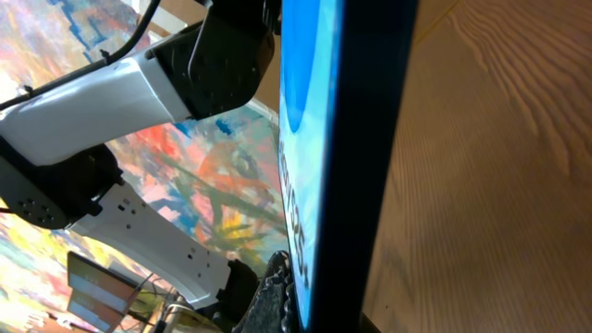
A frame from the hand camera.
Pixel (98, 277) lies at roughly 156.7 centimetres from the camera.
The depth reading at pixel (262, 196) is 115.4 centimetres.
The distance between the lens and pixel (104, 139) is 24.7 centimetres.
